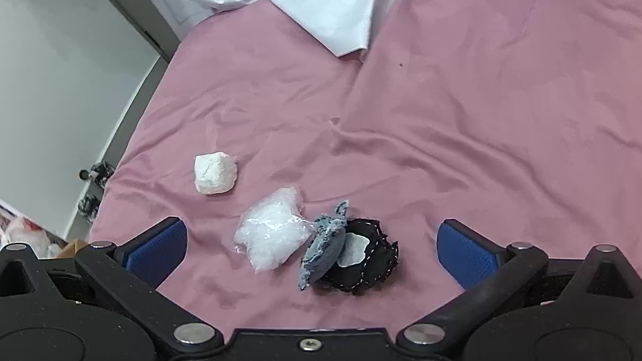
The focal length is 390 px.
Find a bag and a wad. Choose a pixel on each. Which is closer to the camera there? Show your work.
Bag: at (271, 232), depth ≈ 29.9 cm
Wad: at (214, 173), depth ≈ 38.7 cm
Compare the depths: 29.9 < 38.7
Closer to the camera: bag
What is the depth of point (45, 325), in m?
0.05
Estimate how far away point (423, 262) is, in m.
0.25
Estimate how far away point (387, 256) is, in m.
0.24
